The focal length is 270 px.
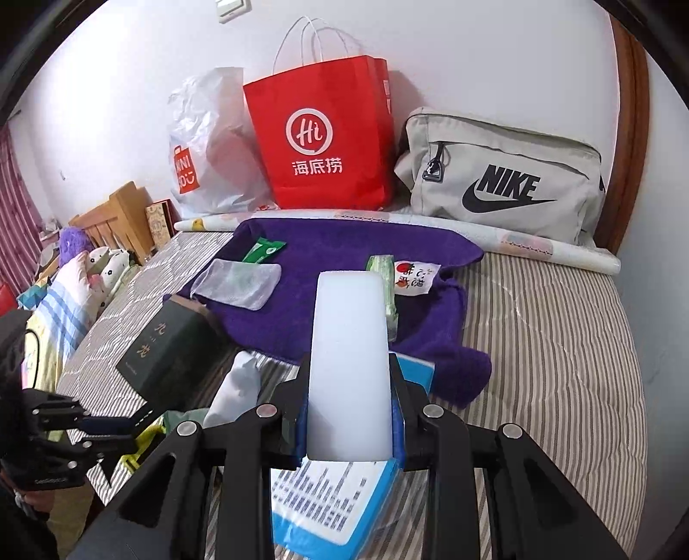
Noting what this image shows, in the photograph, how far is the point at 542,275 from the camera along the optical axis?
11.82 inches

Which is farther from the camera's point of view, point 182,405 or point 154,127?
point 154,127

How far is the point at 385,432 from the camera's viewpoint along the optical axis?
0.081m

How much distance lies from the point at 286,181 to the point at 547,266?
0.470 meters

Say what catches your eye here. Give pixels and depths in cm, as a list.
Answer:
- grey Nike bag [504,181]: 30.1 cm
- red paper bag [319,134]: 37.3 cm
- Miniso plastic bag [203,155]: 39.0 cm
- white foam sponge [349,345]: 9.9 cm

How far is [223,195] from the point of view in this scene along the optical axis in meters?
0.459

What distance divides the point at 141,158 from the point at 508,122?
1069 millimetres

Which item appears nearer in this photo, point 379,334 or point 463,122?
point 379,334

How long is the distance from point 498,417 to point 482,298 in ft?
0.478

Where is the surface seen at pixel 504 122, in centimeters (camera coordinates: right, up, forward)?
(22.4, 24.7, 27.6)

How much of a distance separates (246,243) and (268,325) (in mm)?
199

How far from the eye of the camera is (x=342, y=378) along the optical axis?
0.091 m

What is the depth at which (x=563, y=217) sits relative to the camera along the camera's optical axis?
0.927 feet

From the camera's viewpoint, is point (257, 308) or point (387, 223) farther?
point (387, 223)

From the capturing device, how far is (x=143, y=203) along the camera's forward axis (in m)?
0.760

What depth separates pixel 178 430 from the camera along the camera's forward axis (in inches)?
2.42

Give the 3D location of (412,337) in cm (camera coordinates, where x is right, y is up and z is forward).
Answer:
(5.9, -4.2, 24.5)

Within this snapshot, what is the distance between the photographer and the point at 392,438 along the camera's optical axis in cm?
7.9
